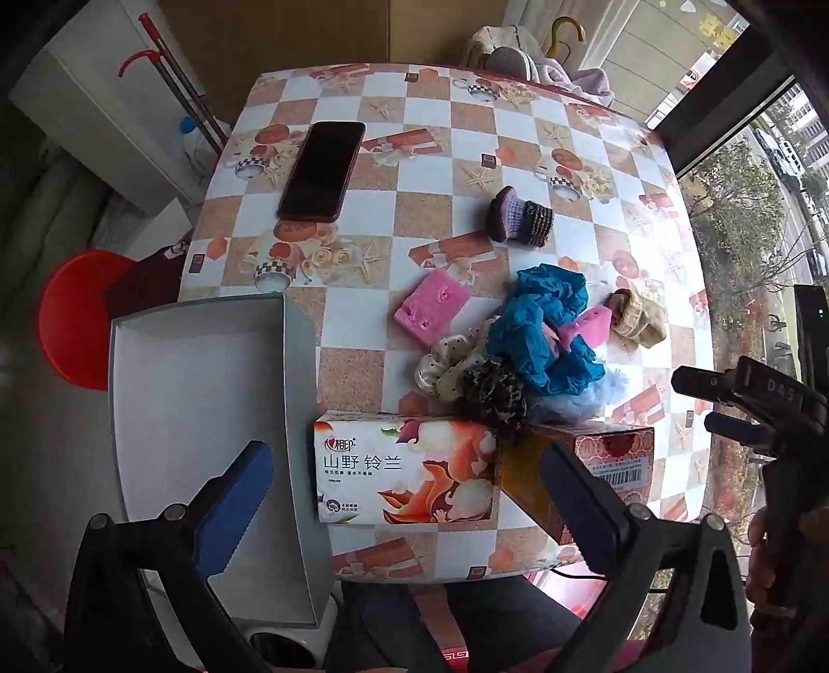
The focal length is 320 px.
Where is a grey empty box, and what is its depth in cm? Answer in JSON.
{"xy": [208, 414], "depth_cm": 30.4}
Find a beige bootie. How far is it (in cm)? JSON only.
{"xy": [638, 319], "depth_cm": 30.1}
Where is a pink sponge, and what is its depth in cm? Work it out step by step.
Position in the image: (433, 307)
Edge pixels: (413, 290), (451, 321)
Size in pixels = sqrt((451 - 413)^2 + (321 - 290)^2) = 49 px
True size ≈ 4.8 cm
Depth = focal length * true size / size in pixels = 320 * 4.8 / 49 = 31.3 cm
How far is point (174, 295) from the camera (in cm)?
55.4
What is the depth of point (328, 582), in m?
0.26
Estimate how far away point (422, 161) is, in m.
0.35
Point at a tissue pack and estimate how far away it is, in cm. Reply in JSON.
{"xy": [404, 471], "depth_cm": 24.8}
